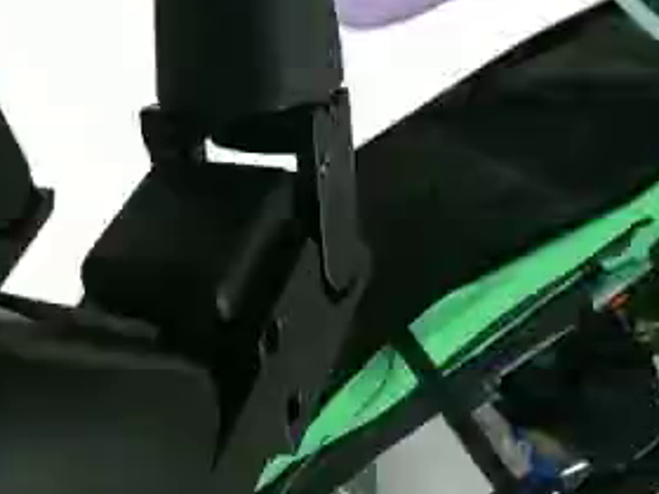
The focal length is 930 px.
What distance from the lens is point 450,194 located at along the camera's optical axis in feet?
3.339

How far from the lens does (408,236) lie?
999mm

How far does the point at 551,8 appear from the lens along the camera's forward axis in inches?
25.29

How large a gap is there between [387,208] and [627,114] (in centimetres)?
30.7

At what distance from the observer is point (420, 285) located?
3.236ft

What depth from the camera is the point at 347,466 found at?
4.345ft

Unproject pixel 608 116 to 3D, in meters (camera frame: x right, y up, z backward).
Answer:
(0.314, 0.151, -1.073)

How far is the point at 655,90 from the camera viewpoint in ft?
3.578

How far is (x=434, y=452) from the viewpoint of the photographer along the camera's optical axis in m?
1.942

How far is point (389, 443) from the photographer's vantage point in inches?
55.54

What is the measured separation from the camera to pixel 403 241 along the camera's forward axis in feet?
3.269

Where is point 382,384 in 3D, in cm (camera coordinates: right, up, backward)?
(5.4, -14.6, -102.5)

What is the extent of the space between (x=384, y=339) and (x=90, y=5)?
0.697 meters

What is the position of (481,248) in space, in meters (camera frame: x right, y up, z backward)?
(0.159, 0.001, -1.007)
